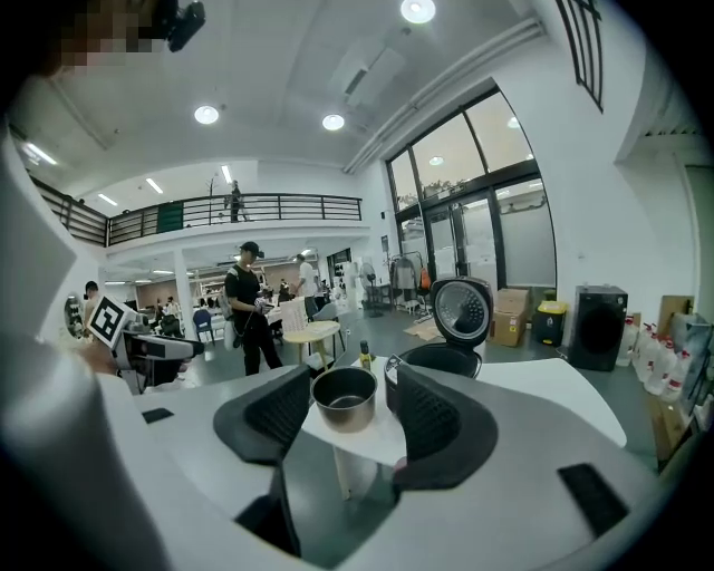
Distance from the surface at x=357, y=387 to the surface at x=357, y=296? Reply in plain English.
From the surface at x=357, y=296 to the surface at x=357, y=387 it is 4.85 m.
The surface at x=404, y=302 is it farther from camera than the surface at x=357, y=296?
Nope
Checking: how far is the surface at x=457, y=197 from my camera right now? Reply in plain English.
The range from the camera to the surface at x=457, y=197 is 2.90 m.
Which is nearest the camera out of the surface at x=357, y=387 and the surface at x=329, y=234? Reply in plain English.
Between the surface at x=329, y=234 and the surface at x=357, y=387, the nearer to the camera turns out to be the surface at x=357, y=387.
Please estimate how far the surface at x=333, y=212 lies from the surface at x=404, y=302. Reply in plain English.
The vector from the surface at x=333, y=212 to the surface at x=404, y=302 has a length of 3.38 m.
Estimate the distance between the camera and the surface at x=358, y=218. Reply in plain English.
The photo places the surface at x=358, y=218 at a depth of 5.35 m.
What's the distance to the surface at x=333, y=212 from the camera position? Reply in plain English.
From where the picture was taken, the surface at x=333, y=212 is about 4.90 m away.
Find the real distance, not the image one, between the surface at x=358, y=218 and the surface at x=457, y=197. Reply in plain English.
The vector from the surface at x=358, y=218 to the surface at x=457, y=197 has a length of 3.16 m.
